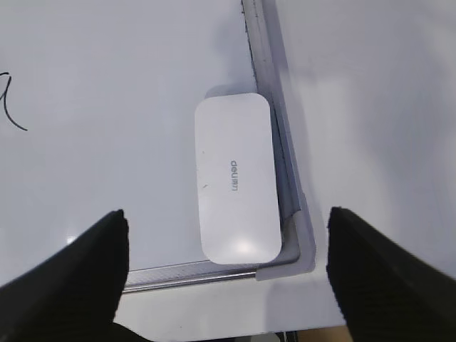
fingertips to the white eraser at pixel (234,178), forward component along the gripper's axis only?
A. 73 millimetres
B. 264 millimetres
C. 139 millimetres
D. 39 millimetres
C
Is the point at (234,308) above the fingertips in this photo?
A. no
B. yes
A
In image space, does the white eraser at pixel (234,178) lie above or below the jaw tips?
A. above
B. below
A
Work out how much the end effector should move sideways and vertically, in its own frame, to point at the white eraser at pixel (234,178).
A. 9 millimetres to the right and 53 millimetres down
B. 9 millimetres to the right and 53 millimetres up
A
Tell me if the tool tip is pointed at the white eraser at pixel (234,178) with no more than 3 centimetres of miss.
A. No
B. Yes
A
